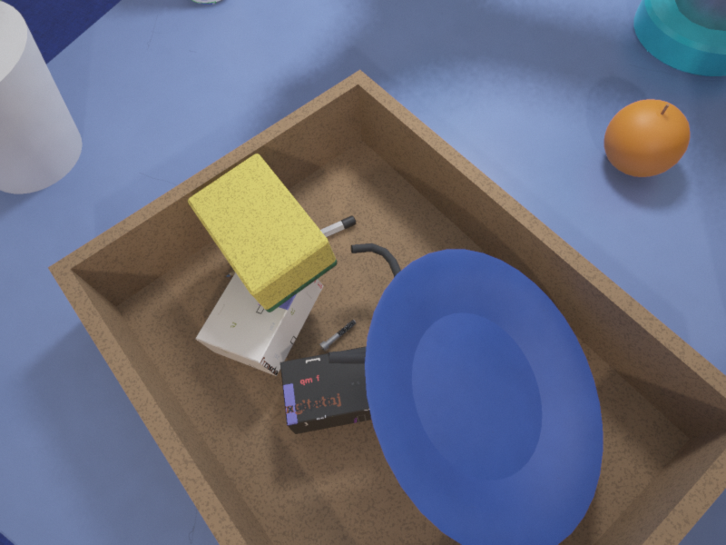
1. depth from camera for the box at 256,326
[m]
0.389 metres
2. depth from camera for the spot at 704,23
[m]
0.520 metres
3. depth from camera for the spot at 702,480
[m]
0.302 metres
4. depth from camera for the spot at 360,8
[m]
0.609 metres
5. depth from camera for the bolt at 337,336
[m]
0.420 metres
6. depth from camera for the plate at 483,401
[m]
0.331 metres
